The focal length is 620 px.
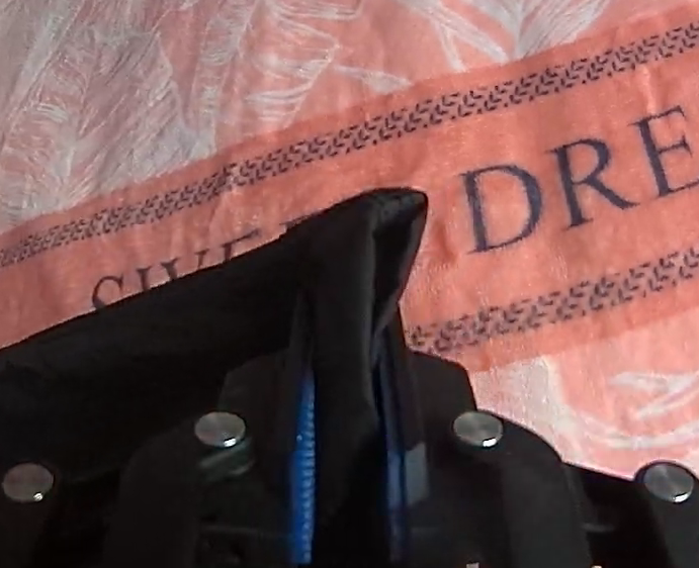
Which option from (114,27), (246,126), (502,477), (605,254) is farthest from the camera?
(114,27)

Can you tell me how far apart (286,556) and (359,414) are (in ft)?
0.106

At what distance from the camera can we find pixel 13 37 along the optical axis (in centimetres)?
46.5

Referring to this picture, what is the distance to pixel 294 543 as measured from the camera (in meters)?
0.074

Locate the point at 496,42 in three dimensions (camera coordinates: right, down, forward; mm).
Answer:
(75, -119, 289)

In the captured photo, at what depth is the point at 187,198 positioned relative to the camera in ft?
1.088

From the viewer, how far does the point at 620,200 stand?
25.0cm

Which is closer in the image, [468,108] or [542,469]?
[542,469]

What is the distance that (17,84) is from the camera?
435 millimetres

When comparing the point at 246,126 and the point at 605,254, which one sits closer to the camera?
the point at 605,254

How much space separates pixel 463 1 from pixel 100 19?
0.279m

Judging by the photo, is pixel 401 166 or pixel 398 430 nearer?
pixel 398 430

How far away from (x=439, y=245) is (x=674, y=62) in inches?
5.68

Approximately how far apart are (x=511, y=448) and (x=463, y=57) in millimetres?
252

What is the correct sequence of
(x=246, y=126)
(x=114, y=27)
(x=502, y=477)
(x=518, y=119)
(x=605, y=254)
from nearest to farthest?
(x=502, y=477)
(x=605, y=254)
(x=518, y=119)
(x=246, y=126)
(x=114, y=27)

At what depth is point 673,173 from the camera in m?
0.244

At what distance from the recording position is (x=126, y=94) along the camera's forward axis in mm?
372

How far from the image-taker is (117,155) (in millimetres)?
360

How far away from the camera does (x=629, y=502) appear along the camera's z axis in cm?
7.5

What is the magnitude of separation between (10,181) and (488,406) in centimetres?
35.8

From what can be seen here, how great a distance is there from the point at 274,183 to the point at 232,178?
0.089 ft

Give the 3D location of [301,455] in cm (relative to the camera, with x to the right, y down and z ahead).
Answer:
(-0.7, 2.5, 8.6)

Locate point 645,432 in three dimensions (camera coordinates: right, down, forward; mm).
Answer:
(116, 64, 224)
